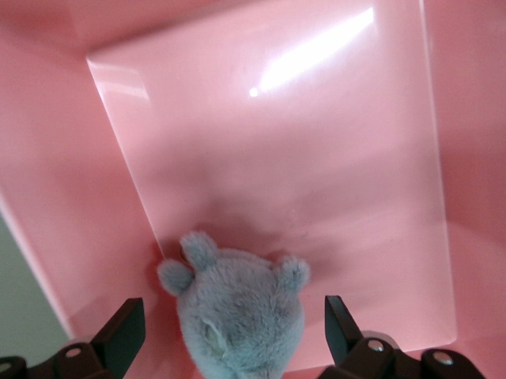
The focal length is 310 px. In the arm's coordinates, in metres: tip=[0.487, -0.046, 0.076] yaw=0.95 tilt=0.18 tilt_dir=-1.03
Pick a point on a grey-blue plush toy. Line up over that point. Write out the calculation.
Grey-blue plush toy: at (241, 313)
Spot straight below the gripper: (244, 255)
Error right in the image ≈ 0.000 m
Error up in the image ≈ -0.024 m
Image right, in the arm's axes = (cos(yaw), sin(yaw)) = (cos(0.95), sin(0.95)) = (0.582, 0.813)
Image up, in the arm's axes = (-sin(yaw), cos(yaw)) = (-0.813, 0.582)
Move = error right · image right + error up · image up = 0.000 · (0.582, 0.813) + (-0.024) · (-0.813, 0.582) = (0.020, -0.014) m
New position = tip + move = (0.487, -0.046) + (0.020, -0.014) = (0.507, -0.060) m
Length of the move = √(0.020² + (-0.014)²) = 0.024 m
Already lined up (within 0.02 m)? 0.024 ≥ 0.02, so no
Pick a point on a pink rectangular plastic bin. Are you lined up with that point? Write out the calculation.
Pink rectangular plastic bin: at (327, 132)
Spot straight below the gripper: (244, 255)
Error right in the image ≈ 0.058 m
Error up in the image ≈ 0.082 m
Image right, in the arm's axes = (cos(yaw), sin(yaw)) = (cos(0.95), sin(0.95)) = (0.582, 0.813)
Image up, in the arm's axes = (-sin(yaw), cos(yaw)) = (-0.813, 0.582)
Move = error right · image right + error up · image up = 0.058 · (0.582, 0.813) + 0.082 · (-0.813, 0.582) = (-0.033, 0.095) m
New position = tip + move = (0.487, -0.046) + (-0.033, 0.095) = (0.454, 0.049) m
Length of the move = √((-0.033)² + 0.095²) = 0.101 m
Lined up (within 0.02 m)? 0.101 ≥ 0.02, so no
